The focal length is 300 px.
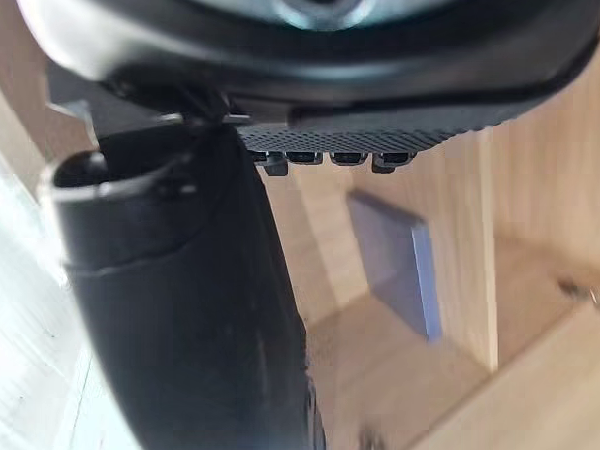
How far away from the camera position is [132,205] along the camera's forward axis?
0.142ft

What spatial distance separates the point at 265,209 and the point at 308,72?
0.028m

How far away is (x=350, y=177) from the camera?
644 millimetres

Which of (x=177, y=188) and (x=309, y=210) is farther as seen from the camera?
(x=309, y=210)

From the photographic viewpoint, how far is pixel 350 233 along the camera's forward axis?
700mm

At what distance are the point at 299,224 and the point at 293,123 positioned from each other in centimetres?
57.9

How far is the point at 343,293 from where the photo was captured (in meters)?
0.759

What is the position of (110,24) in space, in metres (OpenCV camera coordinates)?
(-0.026, -0.028, 0.042)

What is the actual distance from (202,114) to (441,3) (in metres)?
0.039

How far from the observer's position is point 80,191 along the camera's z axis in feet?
0.141

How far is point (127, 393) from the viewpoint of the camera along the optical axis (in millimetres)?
52

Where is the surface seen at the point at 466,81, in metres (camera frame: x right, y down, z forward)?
(0.027, -0.023, 0.049)

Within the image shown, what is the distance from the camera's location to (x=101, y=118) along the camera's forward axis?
4.9cm

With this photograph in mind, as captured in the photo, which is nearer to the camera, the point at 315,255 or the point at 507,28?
the point at 507,28

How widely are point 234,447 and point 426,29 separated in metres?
0.084

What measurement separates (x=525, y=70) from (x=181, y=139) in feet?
0.187

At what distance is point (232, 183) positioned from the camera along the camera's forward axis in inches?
2.08

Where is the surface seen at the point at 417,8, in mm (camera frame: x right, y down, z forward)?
(16, -29, 41)

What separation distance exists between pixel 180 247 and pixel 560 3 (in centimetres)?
6.5

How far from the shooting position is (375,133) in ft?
0.253

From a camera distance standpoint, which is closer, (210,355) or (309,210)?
(210,355)
